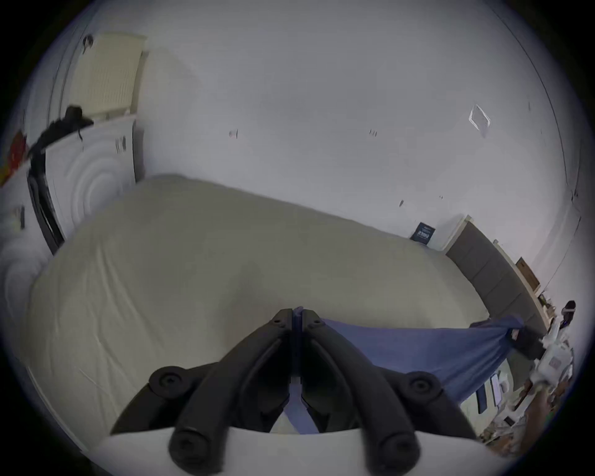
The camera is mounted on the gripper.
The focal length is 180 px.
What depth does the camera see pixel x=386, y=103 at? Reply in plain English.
Around 60.6 centimeters.
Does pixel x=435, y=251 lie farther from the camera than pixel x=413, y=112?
yes
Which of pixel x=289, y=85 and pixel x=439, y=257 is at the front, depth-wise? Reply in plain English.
Pixel x=289, y=85, by the look of it.
